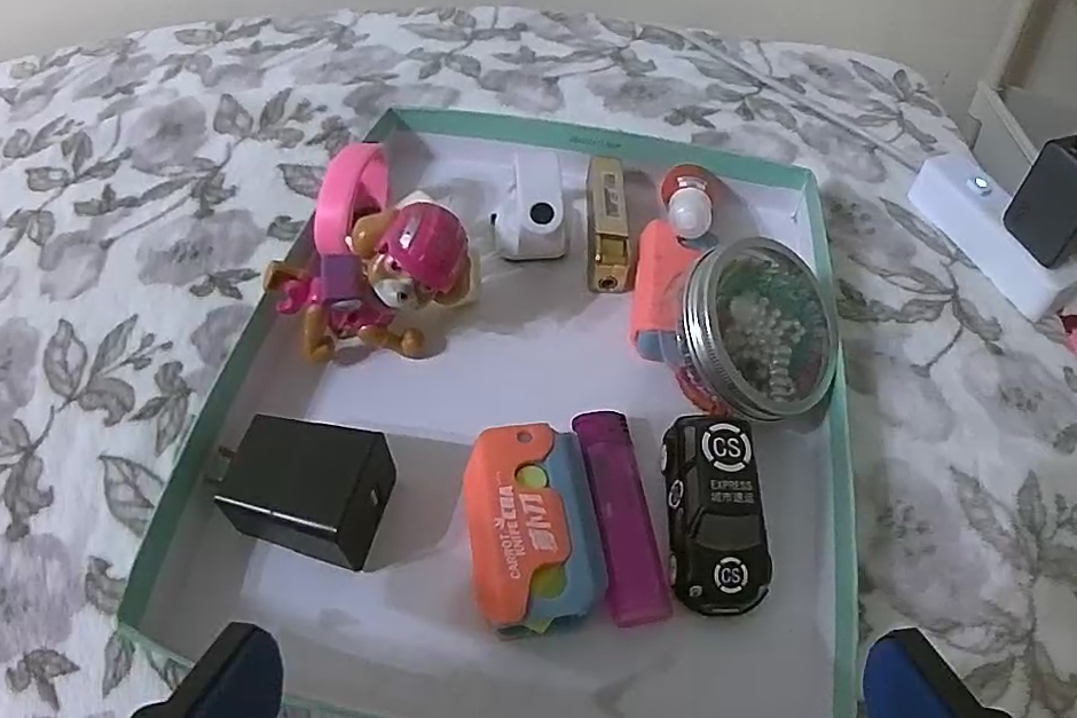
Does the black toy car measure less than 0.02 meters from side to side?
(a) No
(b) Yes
(a)
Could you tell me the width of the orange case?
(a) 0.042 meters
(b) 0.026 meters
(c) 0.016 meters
(a)
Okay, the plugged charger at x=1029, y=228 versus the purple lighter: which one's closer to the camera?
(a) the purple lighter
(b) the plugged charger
(a)
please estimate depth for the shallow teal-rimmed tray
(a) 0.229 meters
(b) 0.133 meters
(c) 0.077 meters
(a)
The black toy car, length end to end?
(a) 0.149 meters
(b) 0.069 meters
(b)
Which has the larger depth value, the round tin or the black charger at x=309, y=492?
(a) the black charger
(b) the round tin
(b)
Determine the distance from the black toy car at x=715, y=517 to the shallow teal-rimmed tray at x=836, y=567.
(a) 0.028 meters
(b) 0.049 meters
(b)
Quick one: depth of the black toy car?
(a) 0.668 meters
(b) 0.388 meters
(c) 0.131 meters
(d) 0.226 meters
(d)
